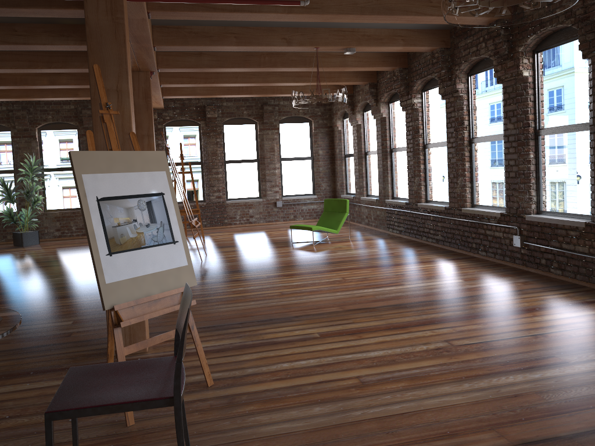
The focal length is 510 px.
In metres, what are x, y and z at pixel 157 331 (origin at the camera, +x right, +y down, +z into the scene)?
(-1.27, 1.19, 4.64)

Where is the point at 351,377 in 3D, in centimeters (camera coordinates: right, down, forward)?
(36, 118, 341)

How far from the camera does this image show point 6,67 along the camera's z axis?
7.72 metres

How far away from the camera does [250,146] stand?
13.7m

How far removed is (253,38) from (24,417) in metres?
5.45

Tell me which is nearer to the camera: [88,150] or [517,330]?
[88,150]

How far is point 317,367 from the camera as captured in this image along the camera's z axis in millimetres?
3605

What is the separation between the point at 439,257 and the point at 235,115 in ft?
24.5

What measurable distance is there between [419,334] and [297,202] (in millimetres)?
9746

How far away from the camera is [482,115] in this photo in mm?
7486

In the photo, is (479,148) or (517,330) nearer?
(517,330)

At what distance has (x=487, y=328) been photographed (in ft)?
14.0

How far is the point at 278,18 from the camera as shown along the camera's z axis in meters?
5.88

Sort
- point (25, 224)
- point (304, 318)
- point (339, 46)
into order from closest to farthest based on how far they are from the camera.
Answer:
point (304, 318) < point (339, 46) < point (25, 224)

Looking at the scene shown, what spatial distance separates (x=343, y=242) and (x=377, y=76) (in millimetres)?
3548

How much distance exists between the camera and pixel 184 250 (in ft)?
11.4

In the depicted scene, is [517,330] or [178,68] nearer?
[517,330]

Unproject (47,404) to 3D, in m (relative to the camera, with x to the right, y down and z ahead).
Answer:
(-1.56, 1.29, 3.22)

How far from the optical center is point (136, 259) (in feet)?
10.4

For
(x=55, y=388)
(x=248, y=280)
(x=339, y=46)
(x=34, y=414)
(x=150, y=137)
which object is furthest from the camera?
(x=150, y=137)

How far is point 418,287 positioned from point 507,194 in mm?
1958

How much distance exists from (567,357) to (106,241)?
3.15 meters

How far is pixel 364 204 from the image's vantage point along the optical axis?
39.1ft
